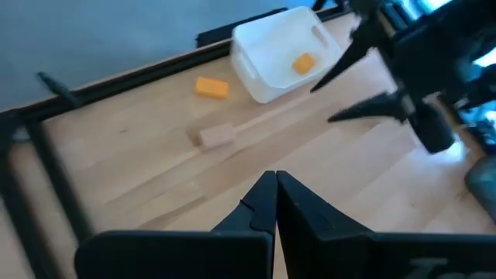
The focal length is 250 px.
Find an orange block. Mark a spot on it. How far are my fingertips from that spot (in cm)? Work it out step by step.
Where the fingertips would meet: pixel (273, 186), depth ≈ 11.0 cm
Orange block: pixel (211, 87), depth ≈ 48.6 cm
Ahead = object depth - fingertip depth = 48.6 - 11.0 = 37.6 cm
Right of the fingertips ≈ -8.6 cm
Down from the fingertips ≈ -12.4 cm
Distance = √(ahead² + right² + down²) = √(37.6² + (-8.6)² + (-12.4)²) = 40.5 cm
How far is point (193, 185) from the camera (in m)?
0.428
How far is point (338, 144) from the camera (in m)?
0.540
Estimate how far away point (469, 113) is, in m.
0.667
